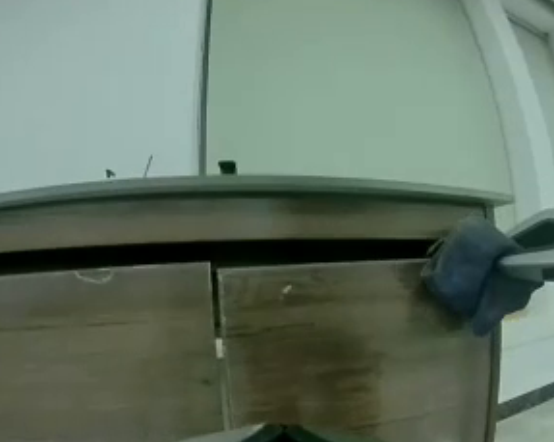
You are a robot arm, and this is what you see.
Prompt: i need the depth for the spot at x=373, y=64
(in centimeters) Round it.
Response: 130

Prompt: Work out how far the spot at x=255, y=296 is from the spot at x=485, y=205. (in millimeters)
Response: 342

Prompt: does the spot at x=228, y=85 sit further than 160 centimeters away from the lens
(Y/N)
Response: N.

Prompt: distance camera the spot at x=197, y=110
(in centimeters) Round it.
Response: 105

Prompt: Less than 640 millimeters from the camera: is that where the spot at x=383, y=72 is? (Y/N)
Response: N.

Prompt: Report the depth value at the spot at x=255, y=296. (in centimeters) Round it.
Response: 29

